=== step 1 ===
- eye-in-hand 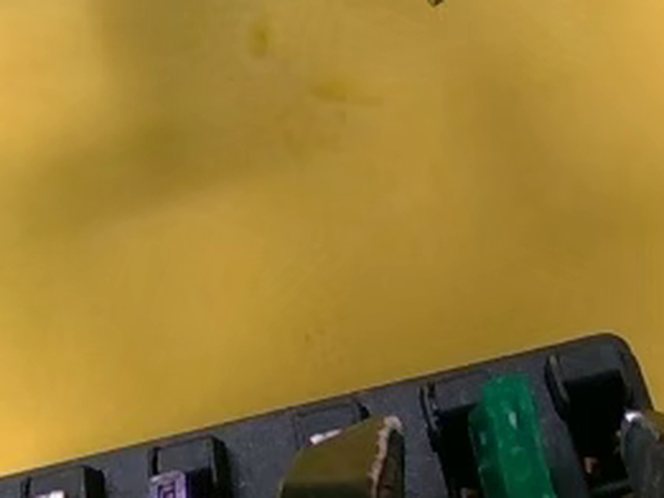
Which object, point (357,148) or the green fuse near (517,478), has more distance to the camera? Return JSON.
{"value": "point (357,148)"}

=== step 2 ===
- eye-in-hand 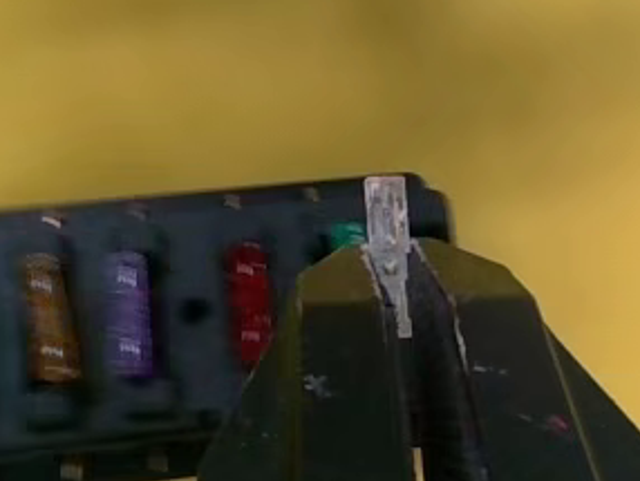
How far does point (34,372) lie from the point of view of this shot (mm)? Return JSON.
{"value_mm": 140}

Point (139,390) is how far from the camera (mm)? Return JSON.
{"value_mm": 140}

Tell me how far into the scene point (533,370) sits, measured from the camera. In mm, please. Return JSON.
{"value_mm": 71}

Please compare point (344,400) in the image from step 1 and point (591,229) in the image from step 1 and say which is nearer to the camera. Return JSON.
{"value": "point (344,400) in the image from step 1"}

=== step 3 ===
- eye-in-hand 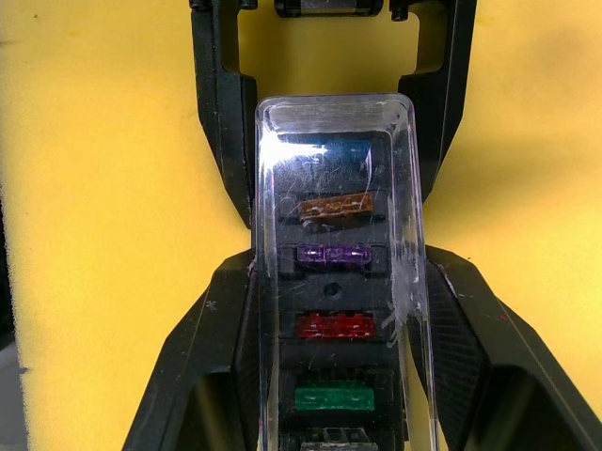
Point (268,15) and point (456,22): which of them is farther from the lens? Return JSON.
{"value": "point (268,15)"}

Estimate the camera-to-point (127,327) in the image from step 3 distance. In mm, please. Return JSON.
{"value_mm": 126}

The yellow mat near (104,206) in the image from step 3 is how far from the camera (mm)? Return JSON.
{"value_mm": 130}

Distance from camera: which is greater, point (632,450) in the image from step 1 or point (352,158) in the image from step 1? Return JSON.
{"value": "point (352,158) in the image from step 1"}

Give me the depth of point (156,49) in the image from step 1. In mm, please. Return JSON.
{"value_mm": 200}

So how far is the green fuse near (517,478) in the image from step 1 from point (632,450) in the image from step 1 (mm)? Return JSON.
{"value_mm": 13}

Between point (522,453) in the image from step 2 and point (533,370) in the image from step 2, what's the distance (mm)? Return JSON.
{"value_mm": 9}

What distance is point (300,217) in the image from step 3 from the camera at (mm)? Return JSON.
{"value_mm": 90}

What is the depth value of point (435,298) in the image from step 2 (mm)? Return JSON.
{"value_mm": 82}

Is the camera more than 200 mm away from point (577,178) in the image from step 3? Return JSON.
{"value": false}

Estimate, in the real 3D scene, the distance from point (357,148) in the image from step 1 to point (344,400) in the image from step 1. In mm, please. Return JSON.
{"value_mm": 67}

